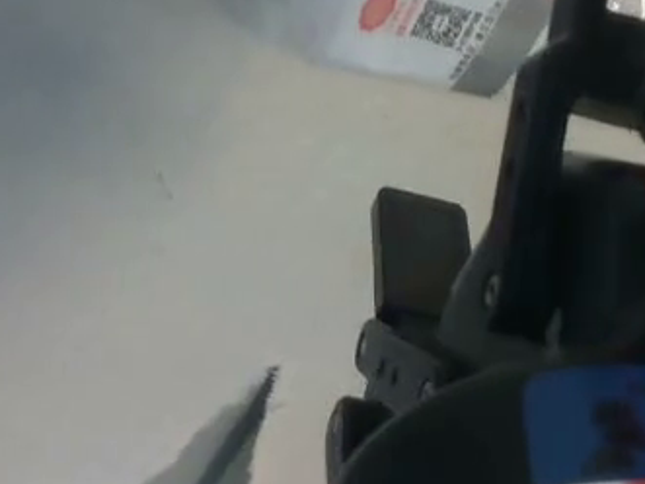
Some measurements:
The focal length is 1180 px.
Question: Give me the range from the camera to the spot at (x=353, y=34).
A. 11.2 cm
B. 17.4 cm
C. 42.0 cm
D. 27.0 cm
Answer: D.

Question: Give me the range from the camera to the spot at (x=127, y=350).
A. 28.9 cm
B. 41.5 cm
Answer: B.

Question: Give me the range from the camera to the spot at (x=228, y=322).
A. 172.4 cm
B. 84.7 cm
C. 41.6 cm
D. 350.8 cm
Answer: C.

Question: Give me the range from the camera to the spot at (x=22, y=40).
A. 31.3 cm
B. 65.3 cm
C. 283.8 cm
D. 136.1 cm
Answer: A.

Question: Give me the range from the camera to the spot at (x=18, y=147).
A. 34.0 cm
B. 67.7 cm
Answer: A.

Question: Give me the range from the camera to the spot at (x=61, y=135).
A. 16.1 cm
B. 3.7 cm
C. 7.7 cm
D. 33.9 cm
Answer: D.

